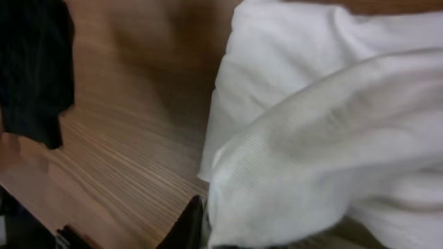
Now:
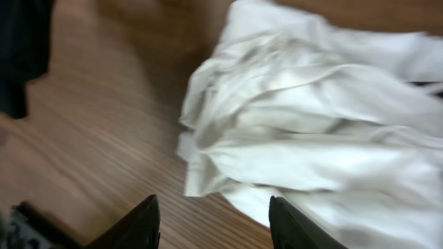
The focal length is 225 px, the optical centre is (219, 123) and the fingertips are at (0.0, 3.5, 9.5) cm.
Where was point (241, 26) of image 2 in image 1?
[246, 32]
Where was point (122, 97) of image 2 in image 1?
[139, 121]
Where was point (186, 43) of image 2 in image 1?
[191, 58]
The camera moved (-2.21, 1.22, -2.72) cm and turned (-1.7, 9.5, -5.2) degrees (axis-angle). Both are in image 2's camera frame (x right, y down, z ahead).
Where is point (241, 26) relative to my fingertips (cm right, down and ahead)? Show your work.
Same point in image 1: (246, 32)
Lens distortion: small
Corrected for the turn = (246, 32) rotated by (1.7, -9.5, 5.2) degrees = (217, 26)
Disparity in x = 217 − 241 = -24 px
Pixels from centre = 217 − 219 = -2 px
Depth = (focal length × move right − pixels from centre × move ahead) / disparity = (225 × (-2.21) − (-2) × (-2.72)) / (-24) = (-497.25 − 5.44) / (-24) = -502.69 / (-24) = 20.9 cm
Right of the camera = (x − centre x) × depth / focal length = (241 − 219) × 20.9 / 225 = 2.0 cm
Down from the camera = (y − centre y) × depth / focal length = (26 − 123) × 20.9 / 225 = -9.0 cm
From the fingertips = (right, down, depth) − fingertips = (2.0, -9.0, 20.9) − (0.0, 3.5, 9.5) = (2.0, -12.5, 11.4) cm
Between the fingers? no
